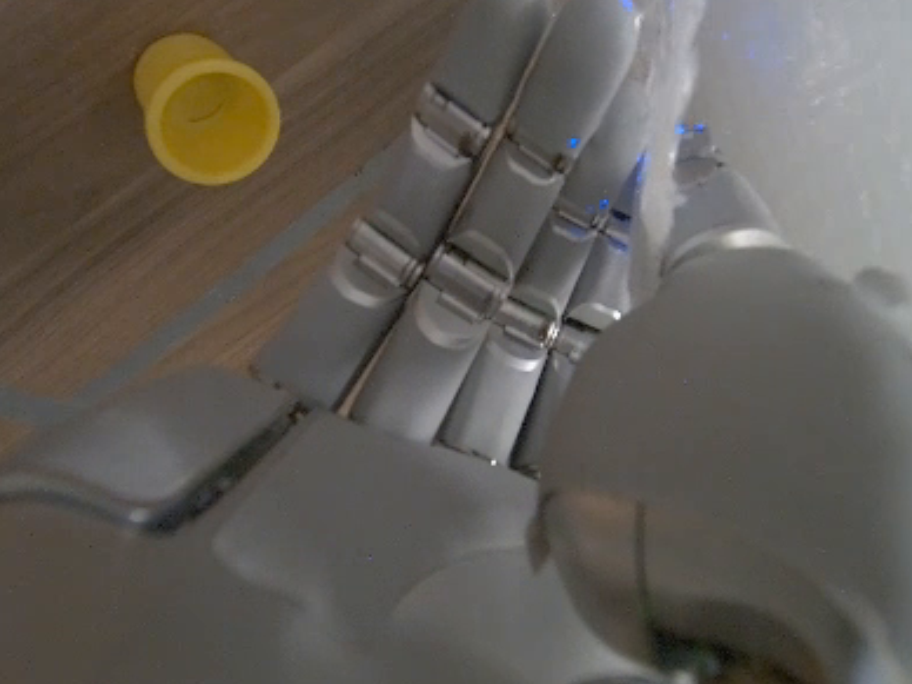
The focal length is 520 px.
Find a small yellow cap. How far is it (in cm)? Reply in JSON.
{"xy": [208, 99], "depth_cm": 25.0}
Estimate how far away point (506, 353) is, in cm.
10.7
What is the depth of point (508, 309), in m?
0.107
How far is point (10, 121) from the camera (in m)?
0.211
